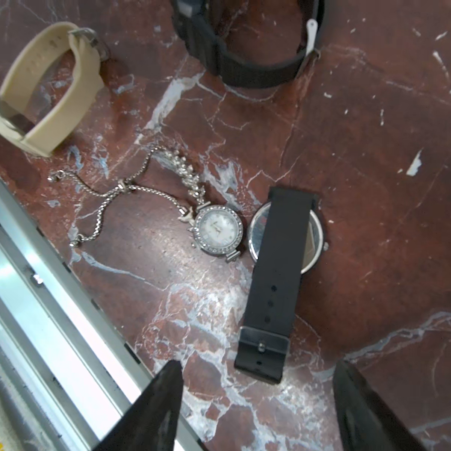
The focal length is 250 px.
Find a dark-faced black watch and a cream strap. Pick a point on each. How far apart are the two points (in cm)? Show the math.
Dark-faced black watch: pixel (235, 74), depth ≈ 12.6 cm
Cream strap: pixel (52, 126), depth ≈ 13.7 cm
Difference across the image ≈ 10.2 cm
Depth difference = 13.7 − 12.6 = 1.1 cm
Total distance = √(difference across the image² + depth difference²) = √(10.2² + 1.1²) = 10.3 cm
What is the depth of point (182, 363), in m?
0.145
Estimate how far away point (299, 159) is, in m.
0.139
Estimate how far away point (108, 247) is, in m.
0.155
